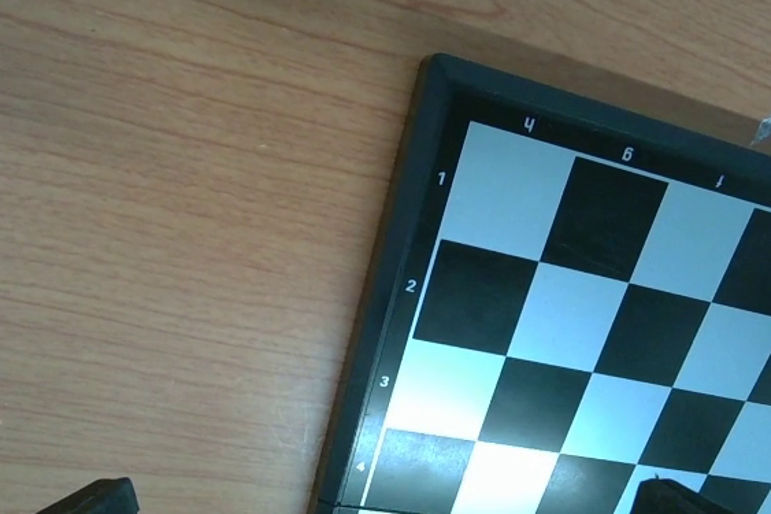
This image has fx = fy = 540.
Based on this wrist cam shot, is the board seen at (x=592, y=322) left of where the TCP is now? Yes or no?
no

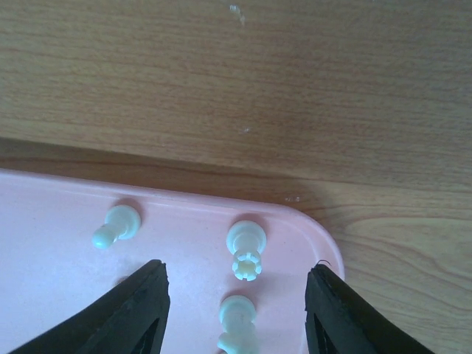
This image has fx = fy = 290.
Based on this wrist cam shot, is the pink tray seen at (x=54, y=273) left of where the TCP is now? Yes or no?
yes

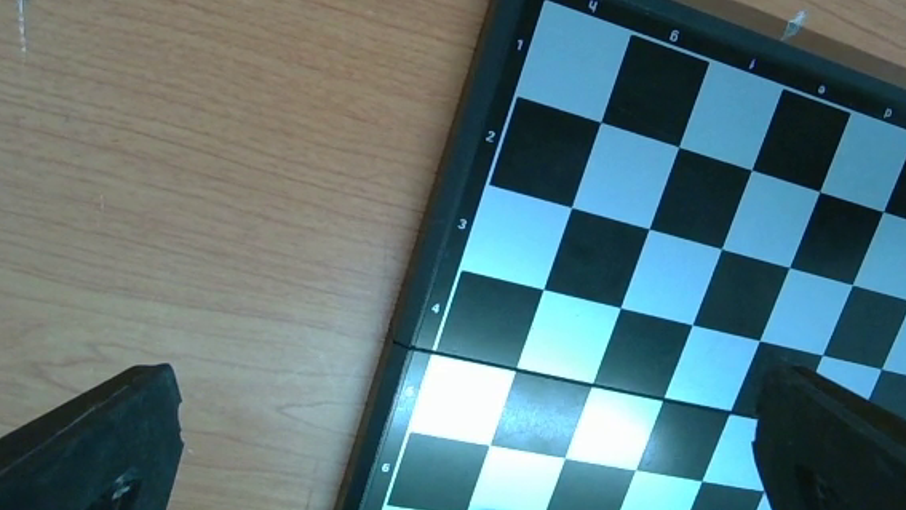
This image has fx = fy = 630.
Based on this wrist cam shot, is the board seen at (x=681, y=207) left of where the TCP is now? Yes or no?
no

